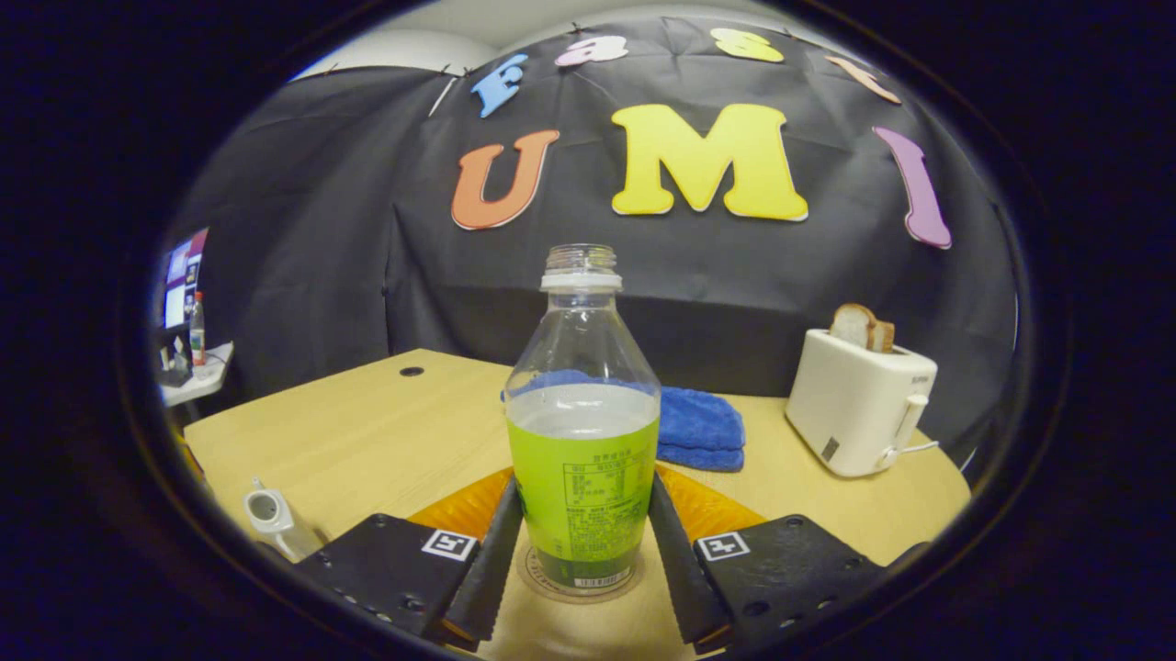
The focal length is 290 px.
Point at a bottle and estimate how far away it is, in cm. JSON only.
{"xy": [582, 396], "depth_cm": 9.3}
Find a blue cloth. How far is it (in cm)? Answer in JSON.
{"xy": [700, 430], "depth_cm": 32.3}
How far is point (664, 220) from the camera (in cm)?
46.9
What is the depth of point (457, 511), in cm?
8.1
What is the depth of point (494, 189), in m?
0.632
